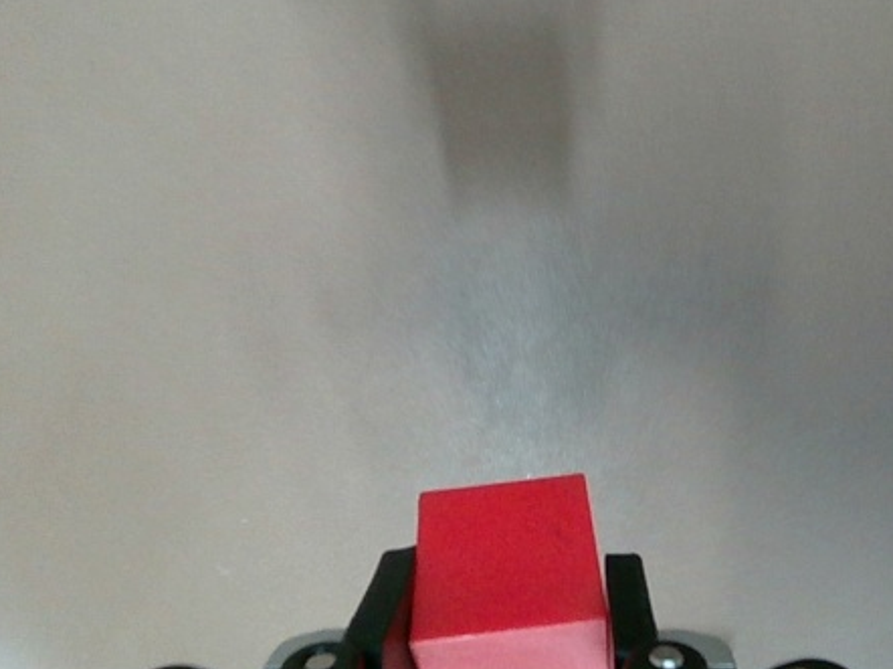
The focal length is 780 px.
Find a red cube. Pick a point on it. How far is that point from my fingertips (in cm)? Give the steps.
Where the fingertips would meet: pixel (513, 591), depth ~ 16.4 cm
Red cube: pixel (508, 601), depth ~ 13.9 cm
Forward = object depth - fingertip depth = 13.9 - 16.4 = -2.5 cm
Right of the fingertips ~ 0.1 cm
Down from the fingertips ~ -0.7 cm
Distance = sqrt(forward**2 + right**2 + down**2) = sqrt((-2.5)**2 + 0.1**2 + (-0.7)**2) = 2.6 cm
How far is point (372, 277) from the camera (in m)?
0.239
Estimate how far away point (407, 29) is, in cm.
20.2
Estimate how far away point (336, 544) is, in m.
0.295
